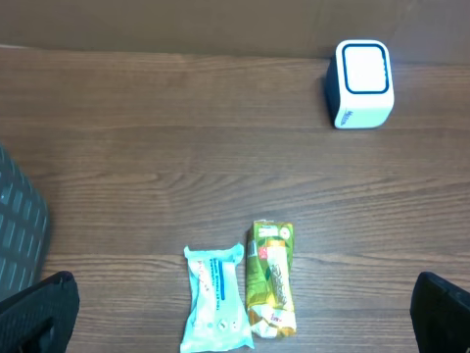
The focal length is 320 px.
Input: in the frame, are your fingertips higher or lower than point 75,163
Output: The fingertips are lower in the frame.
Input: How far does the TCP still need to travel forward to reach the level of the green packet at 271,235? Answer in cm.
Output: Approximately 25.5 cm.
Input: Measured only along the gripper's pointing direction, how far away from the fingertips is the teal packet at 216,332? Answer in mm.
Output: 179 mm.
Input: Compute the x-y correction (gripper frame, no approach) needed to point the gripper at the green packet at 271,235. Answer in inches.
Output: The alignment correction needed for the green packet at 271,235 in the tool frame is 1.6 in to the right and 6.6 in down.
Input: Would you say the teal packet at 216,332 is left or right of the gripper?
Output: I'm going with left.
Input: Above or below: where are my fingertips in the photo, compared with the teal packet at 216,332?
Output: The fingertips appear above the teal packet at 216,332 in the photo.
